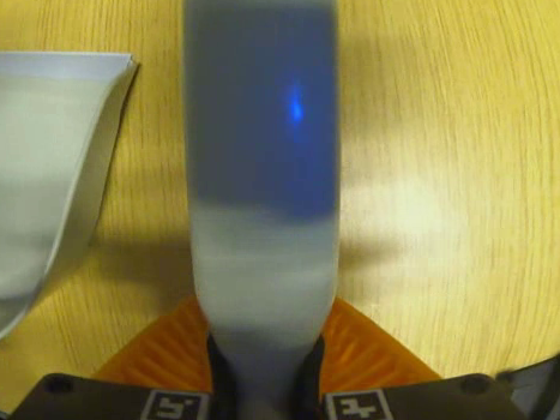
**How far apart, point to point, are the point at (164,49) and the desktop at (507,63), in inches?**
6

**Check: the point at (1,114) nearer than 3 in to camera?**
No

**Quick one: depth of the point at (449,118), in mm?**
134

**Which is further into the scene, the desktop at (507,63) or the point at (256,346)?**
desktop at (507,63)

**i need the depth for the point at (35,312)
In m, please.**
0.16

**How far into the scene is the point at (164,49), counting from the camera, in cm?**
13

